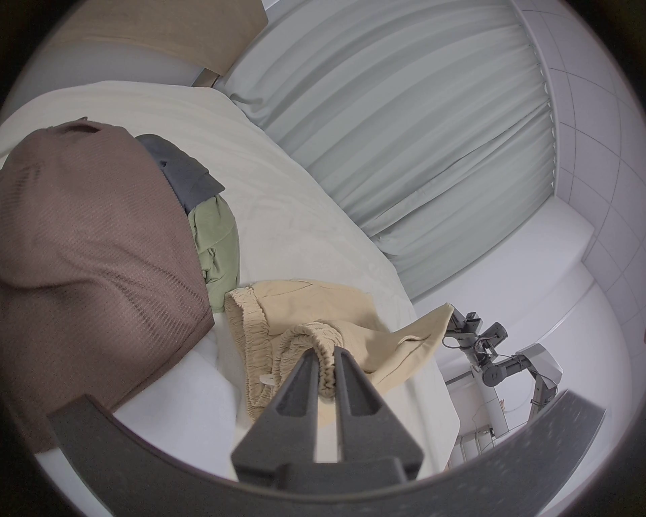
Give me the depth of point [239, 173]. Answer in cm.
around 35.9 cm
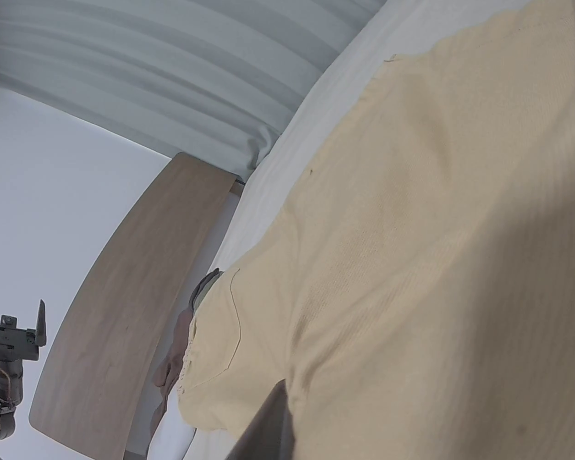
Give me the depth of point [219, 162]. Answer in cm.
around 132.2 cm
